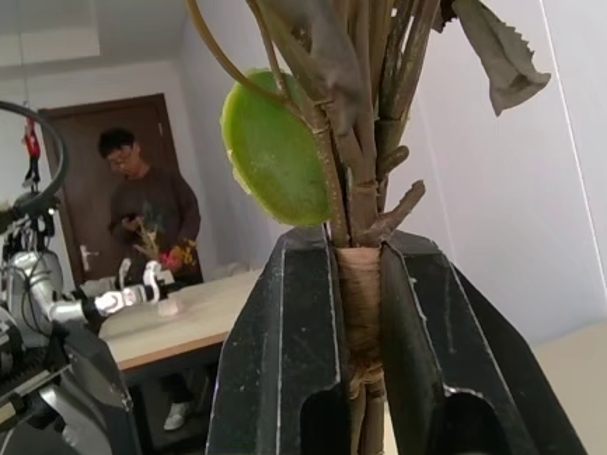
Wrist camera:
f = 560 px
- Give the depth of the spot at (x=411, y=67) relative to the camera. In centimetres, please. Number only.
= 8.8
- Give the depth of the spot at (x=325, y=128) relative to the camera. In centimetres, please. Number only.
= 8.8
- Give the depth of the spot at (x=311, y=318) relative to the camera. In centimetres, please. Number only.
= 6.8
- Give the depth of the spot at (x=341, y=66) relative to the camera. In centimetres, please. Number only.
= 8.0
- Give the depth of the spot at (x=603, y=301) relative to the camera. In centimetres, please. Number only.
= 82.9
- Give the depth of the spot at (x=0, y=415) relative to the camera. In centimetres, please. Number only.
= 23.6
